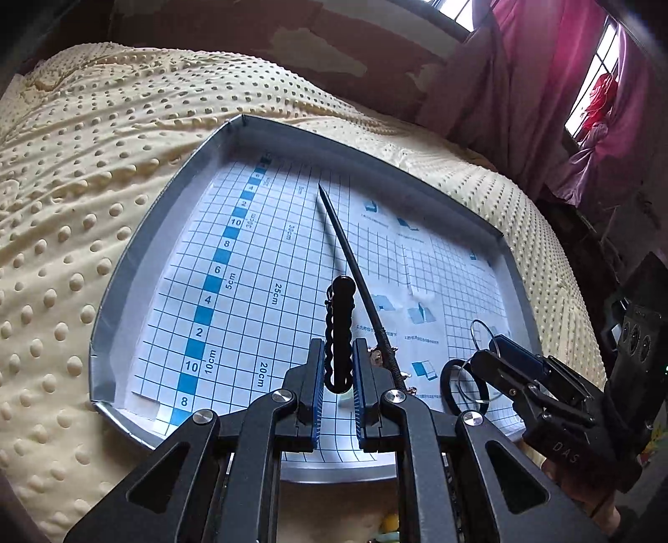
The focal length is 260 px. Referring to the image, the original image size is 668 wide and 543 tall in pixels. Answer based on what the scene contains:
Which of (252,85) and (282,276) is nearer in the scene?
(282,276)

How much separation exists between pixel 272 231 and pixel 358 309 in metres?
0.079

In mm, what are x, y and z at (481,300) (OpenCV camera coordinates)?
(156, 21, 243)

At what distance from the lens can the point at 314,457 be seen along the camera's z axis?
0.356 ft

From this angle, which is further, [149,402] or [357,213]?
[357,213]

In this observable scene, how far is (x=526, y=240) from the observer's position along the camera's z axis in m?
0.351

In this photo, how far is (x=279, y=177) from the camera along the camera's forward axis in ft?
0.656

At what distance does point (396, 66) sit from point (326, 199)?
870 mm

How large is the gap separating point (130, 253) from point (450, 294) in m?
0.246

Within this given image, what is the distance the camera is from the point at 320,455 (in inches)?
4.39

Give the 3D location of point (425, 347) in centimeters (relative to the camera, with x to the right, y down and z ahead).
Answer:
(6.8, 4.9, 18.0)

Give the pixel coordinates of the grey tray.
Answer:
[125,259]

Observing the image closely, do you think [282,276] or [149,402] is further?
[282,276]

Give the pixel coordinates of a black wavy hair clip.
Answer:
(341,293)

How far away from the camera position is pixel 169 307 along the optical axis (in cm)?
12.0

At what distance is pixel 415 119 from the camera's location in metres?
0.776

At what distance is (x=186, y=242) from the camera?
5.52 inches

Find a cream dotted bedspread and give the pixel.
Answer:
[63, 188]

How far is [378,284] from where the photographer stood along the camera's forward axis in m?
0.190

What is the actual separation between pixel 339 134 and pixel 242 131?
0.207 meters
